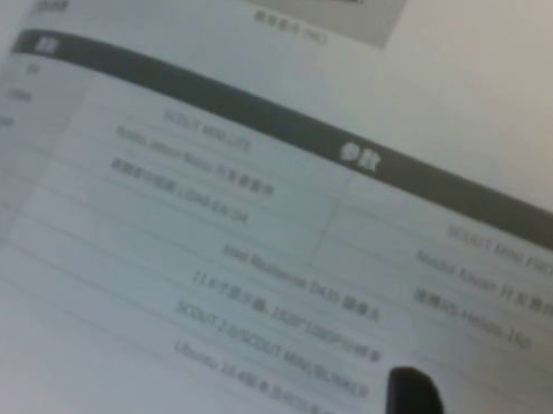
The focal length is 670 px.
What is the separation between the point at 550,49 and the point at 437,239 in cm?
5.1

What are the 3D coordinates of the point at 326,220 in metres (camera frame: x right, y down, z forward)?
(0.011, 0.003, 0.150)

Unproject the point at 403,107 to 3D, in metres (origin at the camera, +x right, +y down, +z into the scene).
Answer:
(0.029, -0.023, 0.155)

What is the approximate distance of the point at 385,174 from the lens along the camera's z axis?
5.96 inches

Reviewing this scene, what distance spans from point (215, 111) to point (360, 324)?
6.1 centimetres

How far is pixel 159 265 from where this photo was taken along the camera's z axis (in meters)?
0.154

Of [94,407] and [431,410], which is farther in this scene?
[94,407]

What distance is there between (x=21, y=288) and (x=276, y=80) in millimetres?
78

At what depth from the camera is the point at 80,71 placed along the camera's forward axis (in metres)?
0.174

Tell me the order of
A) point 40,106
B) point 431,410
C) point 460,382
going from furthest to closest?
point 40,106
point 460,382
point 431,410

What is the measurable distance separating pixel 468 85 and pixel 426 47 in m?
0.014

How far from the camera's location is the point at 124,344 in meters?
0.150

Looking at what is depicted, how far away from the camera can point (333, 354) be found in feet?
0.467

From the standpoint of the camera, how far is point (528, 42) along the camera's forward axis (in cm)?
15.5

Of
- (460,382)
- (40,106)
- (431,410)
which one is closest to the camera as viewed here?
(431,410)

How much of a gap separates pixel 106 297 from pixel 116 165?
32 millimetres

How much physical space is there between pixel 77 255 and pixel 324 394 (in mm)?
66

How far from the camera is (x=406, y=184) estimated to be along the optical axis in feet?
0.493

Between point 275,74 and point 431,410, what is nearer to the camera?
point 431,410

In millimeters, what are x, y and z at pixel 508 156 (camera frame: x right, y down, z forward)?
(51, -11, 148)

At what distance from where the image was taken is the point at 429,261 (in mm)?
145

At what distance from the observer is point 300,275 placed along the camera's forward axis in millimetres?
148
